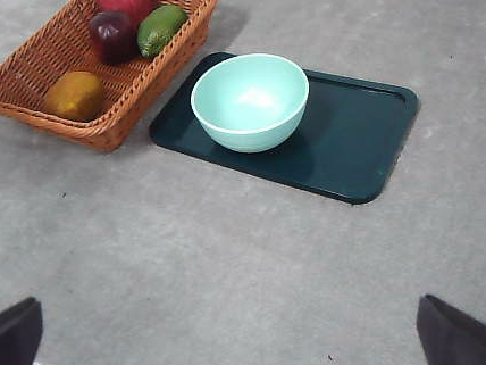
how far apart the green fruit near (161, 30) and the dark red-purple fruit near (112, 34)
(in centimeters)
Roughly 6 cm
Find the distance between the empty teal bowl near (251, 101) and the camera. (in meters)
Roughly 0.57 m
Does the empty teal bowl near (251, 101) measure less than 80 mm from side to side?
No
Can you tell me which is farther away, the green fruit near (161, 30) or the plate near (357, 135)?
The green fruit
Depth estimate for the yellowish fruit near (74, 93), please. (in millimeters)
Roughly 567 mm
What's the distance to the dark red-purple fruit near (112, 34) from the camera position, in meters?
Roughly 0.62 m
